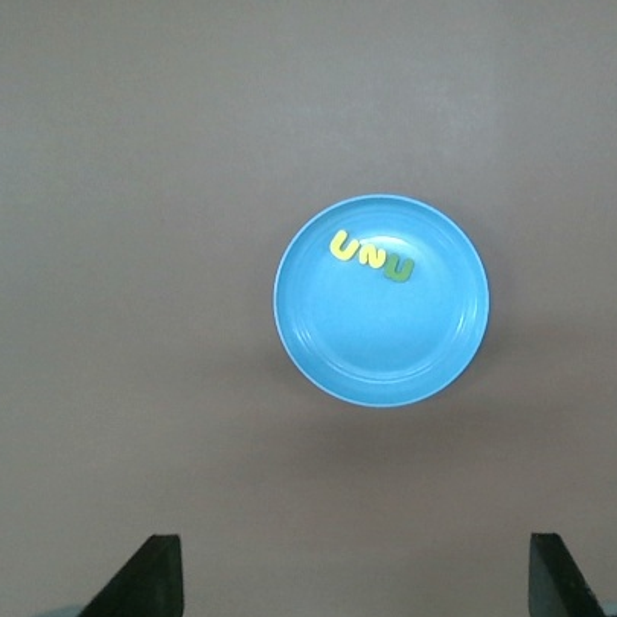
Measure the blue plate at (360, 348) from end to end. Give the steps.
Actual span: about 19.9 cm
Edge pixels: (273, 301), (489, 301)
Apparent span = 489 - 273 = 216 px
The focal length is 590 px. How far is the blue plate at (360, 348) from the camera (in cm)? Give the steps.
Distance = focal length * actual span / apparent span = 590 * 19.9 / 216 = 54.4 cm
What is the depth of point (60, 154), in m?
0.55
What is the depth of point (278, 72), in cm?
53.0
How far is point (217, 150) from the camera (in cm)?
54.3
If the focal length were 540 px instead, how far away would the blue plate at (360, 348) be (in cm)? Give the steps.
Distance = focal length * actual span / apparent span = 540 * 19.9 / 216 = 49.8 cm
